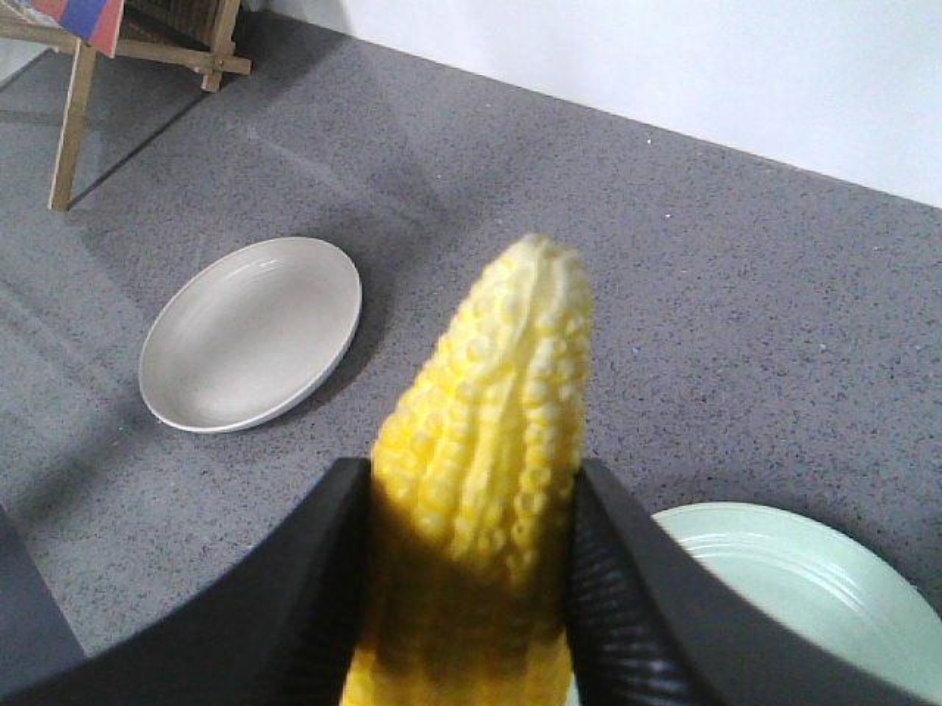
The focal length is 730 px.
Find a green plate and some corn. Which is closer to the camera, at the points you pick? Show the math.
Green plate: pixel (826, 587), depth: about 36.0 cm
Corn: pixel (479, 447), depth: about 10.2 cm
Depths: 10.2 < 36.0
Closer: corn
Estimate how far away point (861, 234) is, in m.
0.495
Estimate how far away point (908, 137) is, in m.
0.481
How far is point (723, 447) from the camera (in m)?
0.432
